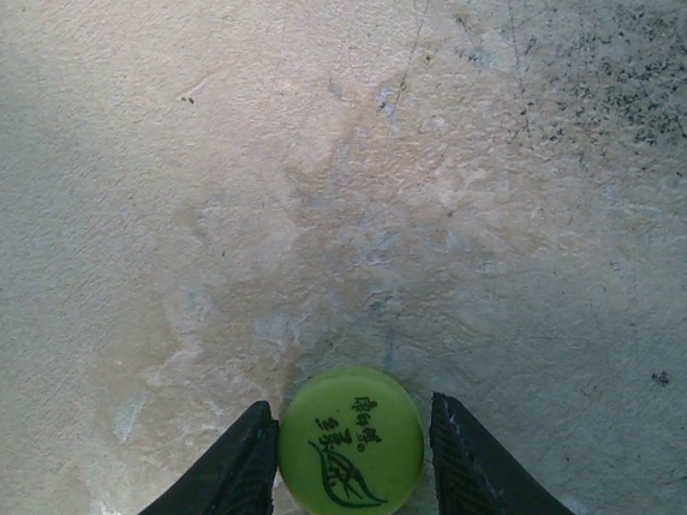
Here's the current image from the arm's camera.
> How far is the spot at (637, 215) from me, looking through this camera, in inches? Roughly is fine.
4
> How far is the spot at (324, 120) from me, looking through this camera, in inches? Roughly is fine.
4
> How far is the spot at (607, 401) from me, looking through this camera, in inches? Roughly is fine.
4
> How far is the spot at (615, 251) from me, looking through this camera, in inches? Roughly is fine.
4
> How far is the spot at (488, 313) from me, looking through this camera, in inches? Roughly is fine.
4
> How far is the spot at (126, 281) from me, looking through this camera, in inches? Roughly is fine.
4
